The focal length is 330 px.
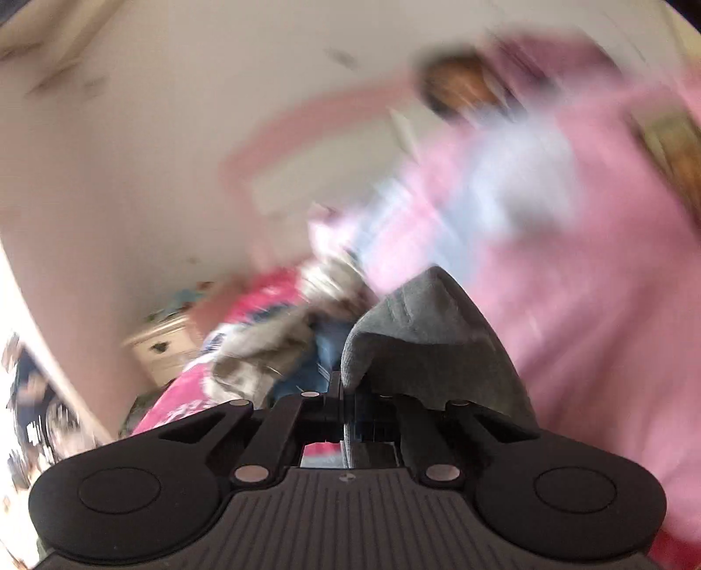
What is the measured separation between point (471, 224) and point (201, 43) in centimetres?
147.1

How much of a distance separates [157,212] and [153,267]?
32.2cm

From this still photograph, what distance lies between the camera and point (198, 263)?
1.480 meters

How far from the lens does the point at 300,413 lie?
8.8cm

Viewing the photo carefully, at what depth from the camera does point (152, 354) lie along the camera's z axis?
50.12 inches

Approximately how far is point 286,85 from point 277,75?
6.2 centimetres

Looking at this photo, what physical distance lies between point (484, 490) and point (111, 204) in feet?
6.693

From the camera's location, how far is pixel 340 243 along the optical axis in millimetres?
606

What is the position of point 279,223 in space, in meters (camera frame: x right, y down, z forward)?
(-0.270, -0.296, 1.194)

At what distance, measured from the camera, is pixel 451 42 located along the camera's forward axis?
84.0 cm

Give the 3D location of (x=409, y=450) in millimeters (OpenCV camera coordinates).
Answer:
(13, 32, 65)

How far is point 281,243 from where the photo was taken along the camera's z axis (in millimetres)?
1221

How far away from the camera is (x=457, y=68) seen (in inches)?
24.35

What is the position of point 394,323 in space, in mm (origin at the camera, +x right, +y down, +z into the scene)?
(14, 7, 103)

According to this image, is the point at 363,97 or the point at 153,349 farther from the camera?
the point at 153,349

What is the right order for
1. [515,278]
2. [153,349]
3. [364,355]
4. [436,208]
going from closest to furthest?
[364,355]
[515,278]
[436,208]
[153,349]

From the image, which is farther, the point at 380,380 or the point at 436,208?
the point at 436,208

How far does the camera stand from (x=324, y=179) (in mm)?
1096

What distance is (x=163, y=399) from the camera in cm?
69.5

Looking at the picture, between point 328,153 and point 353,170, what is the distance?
10.7 centimetres

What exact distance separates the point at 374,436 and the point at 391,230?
0.355m

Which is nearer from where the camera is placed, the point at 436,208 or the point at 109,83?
the point at 436,208

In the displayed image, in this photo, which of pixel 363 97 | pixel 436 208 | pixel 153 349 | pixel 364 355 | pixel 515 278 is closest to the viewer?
pixel 364 355
